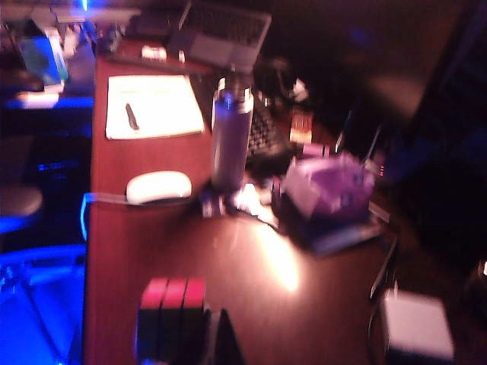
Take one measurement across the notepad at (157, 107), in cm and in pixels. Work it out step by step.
Actual span ≈ 22.3 cm
Edge pixels: (106, 107), (198, 107)
Apparent span = 198 - 106 = 92 px
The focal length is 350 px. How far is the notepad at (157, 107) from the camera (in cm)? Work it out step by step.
Distance = focal length × actual span / apparent span = 350 × 22.3 / 92 = 84.8 cm
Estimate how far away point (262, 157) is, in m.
0.703
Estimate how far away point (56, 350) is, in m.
1.101
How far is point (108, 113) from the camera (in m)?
0.828
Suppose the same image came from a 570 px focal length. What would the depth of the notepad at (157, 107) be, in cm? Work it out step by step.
Distance = focal length × actual span / apparent span = 570 × 22.3 / 92 = 138.2 cm
